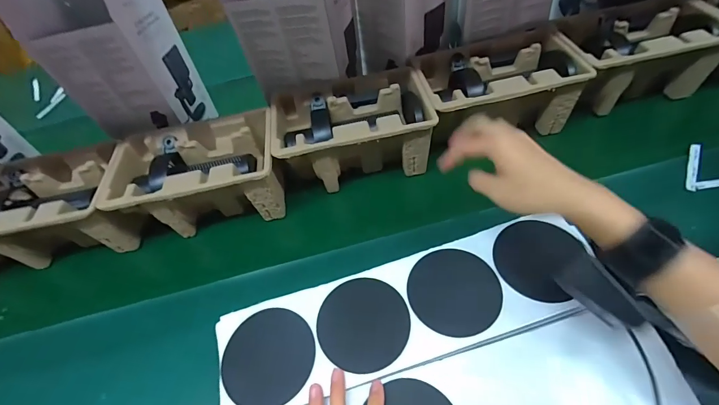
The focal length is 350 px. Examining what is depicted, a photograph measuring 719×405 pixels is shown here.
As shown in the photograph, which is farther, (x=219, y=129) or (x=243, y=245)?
(x=243, y=245)

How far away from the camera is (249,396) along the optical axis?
0.33 metres

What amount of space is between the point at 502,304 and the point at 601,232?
0.380ft

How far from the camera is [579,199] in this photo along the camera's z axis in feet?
0.94

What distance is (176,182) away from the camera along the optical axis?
1.469 feet

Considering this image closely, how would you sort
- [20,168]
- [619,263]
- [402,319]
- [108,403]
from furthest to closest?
[20,168]
[108,403]
[402,319]
[619,263]

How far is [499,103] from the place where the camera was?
19.01 inches

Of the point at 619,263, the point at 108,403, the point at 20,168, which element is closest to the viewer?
the point at 619,263

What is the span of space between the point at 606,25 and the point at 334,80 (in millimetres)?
425

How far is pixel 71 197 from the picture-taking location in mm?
522

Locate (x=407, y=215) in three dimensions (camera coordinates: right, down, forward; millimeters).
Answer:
(78, 21, 570)

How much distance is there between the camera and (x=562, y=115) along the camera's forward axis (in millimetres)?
525

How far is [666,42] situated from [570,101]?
0.15 meters

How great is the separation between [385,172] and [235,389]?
0.36m

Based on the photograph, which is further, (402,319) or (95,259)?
(95,259)

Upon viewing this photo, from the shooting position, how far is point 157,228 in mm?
514

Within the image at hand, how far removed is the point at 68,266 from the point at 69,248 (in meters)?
0.03

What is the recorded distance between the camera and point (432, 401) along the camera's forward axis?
316 millimetres

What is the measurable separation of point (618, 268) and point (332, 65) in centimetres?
44.0

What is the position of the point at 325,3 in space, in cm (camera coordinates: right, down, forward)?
(-4.7, -27.2, 47.3)

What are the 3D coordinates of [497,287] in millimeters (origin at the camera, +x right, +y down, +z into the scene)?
(143, 88, 360)

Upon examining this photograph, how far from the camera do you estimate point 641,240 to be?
0.27 meters

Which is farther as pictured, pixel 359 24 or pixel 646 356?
pixel 359 24
